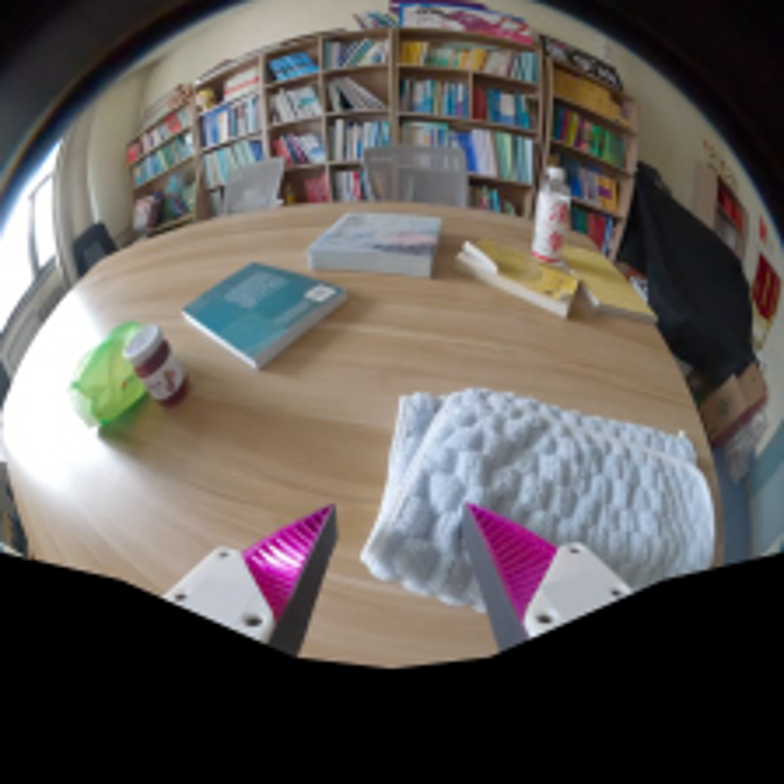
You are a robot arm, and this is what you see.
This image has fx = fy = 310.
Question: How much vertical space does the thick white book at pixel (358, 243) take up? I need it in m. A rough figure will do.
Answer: It stands 0.04 meters high.

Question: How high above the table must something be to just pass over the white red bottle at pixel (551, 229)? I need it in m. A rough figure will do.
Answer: It reaches 0.19 meters.

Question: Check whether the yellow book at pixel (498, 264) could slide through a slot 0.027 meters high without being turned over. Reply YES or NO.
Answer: NO.

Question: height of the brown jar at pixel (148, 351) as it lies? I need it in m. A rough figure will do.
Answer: It stands 0.09 meters high.

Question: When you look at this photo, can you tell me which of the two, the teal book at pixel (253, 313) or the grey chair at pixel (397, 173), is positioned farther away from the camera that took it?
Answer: The grey chair is further.

